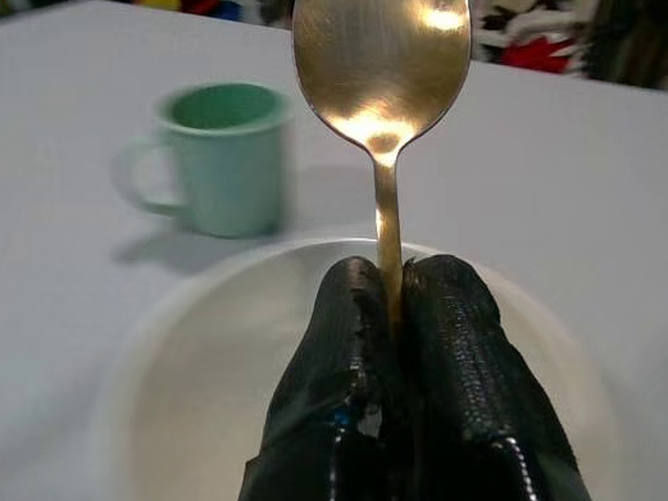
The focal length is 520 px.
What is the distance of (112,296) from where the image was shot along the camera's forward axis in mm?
300

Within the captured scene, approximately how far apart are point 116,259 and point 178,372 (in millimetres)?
151

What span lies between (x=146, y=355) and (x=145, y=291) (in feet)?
0.388

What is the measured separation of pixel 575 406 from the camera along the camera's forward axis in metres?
0.181

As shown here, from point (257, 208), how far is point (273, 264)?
0.105m

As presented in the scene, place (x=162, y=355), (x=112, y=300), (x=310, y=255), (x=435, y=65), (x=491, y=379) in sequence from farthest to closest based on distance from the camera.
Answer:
(x=112, y=300) > (x=310, y=255) > (x=162, y=355) > (x=435, y=65) > (x=491, y=379)

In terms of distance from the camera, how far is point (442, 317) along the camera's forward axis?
0.247 ft

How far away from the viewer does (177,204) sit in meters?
0.345

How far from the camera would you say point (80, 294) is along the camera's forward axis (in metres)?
0.302

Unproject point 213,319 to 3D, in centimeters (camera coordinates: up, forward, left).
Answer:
(-2.8, 21.9, 5.0)

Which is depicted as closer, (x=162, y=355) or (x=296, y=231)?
(x=162, y=355)

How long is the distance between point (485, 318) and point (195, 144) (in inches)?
9.93

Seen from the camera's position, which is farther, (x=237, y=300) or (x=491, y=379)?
(x=237, y=300)

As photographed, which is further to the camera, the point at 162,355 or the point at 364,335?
the point at 162,355

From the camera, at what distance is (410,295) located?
87 mm

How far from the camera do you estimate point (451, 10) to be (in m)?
0.115

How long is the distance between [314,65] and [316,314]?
6.9 centimetres

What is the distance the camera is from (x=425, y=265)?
0.093 metres

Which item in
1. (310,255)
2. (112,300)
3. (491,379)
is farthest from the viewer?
(112,300)

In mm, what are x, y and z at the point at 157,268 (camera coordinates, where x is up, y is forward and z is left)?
(-11, 319, 106)

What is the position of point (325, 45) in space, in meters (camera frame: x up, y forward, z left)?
(0.048, 0.120, 0.002)

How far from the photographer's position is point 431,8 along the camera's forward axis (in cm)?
11.5
